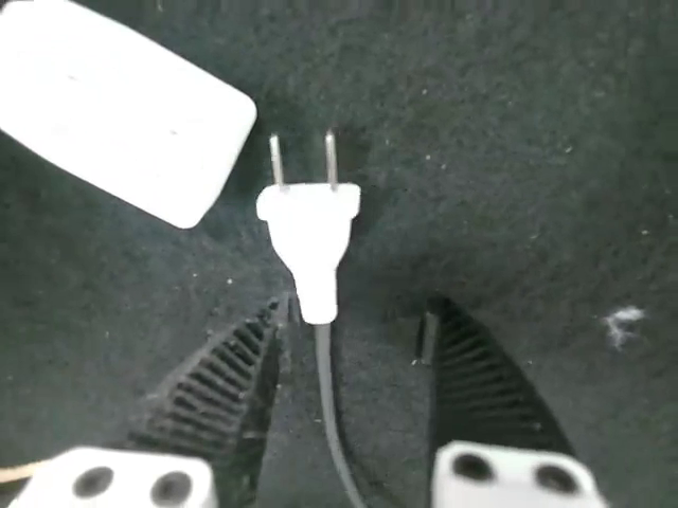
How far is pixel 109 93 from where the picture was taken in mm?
98

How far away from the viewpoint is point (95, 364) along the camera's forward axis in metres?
0.157

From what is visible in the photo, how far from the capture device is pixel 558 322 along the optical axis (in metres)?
0.139

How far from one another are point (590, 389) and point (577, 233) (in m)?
0.057

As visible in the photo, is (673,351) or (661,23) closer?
(661,23)

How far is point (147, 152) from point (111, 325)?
70 millimetres

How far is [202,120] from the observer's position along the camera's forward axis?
0.100 meters

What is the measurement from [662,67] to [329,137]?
75 millimetres

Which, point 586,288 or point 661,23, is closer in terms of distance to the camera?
point 661,23

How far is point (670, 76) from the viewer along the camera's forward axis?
10.6cm

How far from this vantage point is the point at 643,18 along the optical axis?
0.101 m

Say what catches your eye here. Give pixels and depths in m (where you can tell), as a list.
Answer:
- cord (328, 423)
- worktop (530, 159): 0.116 m
- plug (309, 228): 0.113 m

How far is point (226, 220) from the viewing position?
0.129 m

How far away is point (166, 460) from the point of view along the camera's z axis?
0.076 metres

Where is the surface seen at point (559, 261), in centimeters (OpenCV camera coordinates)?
(6.1, 0.4, 12.9)

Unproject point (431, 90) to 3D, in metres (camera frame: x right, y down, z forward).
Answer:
(0.022, -0.036, 0.110)

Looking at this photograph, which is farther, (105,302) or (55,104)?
(105,302)

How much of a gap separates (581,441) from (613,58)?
12.2 cm
